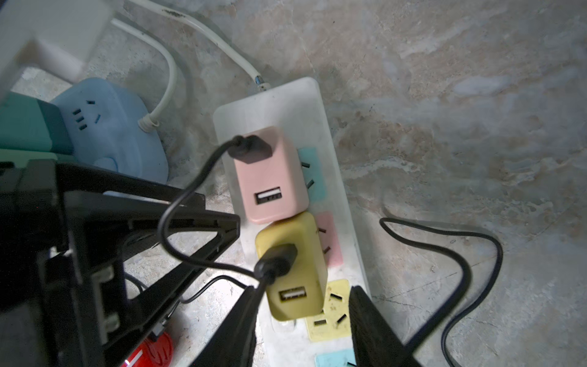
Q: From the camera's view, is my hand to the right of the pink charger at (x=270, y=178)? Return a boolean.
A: True
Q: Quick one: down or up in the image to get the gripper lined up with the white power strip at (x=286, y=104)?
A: up
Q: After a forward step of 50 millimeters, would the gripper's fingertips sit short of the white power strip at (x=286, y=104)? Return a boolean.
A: True
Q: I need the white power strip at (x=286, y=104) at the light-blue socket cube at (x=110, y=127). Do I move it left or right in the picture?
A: left
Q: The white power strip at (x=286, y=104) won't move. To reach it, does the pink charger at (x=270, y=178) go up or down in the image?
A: up
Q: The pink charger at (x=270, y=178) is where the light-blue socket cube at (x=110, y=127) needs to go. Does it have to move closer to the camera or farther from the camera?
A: closer
